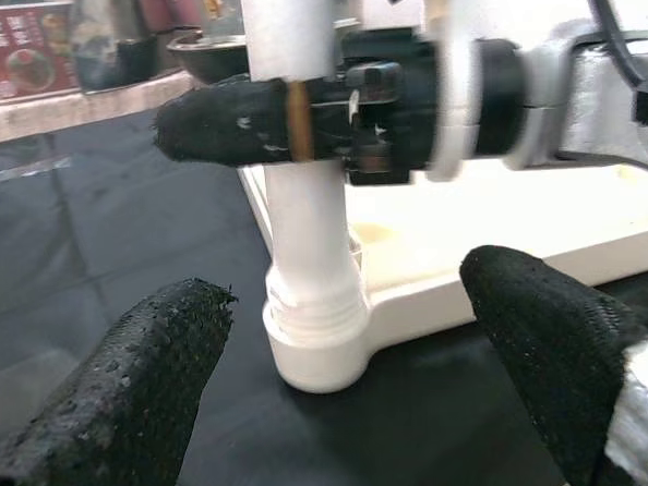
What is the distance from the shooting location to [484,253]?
97 mm

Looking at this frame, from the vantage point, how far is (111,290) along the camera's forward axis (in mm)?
345

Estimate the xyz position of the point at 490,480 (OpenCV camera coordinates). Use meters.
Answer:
(0.076, 0.108, 0.198)

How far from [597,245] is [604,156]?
114mm

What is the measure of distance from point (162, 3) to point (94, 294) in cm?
94.1

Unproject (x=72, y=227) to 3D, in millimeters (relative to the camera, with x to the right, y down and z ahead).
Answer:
(-246, -15, 436)

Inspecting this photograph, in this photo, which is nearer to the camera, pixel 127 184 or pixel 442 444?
pixel 442 444

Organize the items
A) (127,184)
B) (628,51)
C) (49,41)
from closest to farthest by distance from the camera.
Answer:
(628,51) < (127,184) < (49,41)

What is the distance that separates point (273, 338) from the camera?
238mm

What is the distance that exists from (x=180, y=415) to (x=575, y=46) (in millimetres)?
177

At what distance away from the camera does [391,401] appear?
232 mm

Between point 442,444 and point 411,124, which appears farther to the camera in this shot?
point 442,444

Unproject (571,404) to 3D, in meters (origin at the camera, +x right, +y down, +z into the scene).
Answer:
(0.038, 0.025, 0.067)

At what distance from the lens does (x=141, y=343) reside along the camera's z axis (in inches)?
2.70

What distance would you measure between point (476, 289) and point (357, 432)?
150 mm

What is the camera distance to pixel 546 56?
0.165 m

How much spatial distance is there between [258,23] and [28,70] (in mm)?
1046

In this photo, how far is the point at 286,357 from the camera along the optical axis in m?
0.237

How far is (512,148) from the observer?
0.593ft

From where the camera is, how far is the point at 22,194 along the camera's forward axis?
0.517m

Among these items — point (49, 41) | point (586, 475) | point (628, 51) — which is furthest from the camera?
point (49, 41)

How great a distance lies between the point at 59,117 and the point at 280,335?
3.289ft

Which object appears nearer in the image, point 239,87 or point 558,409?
point 558,409
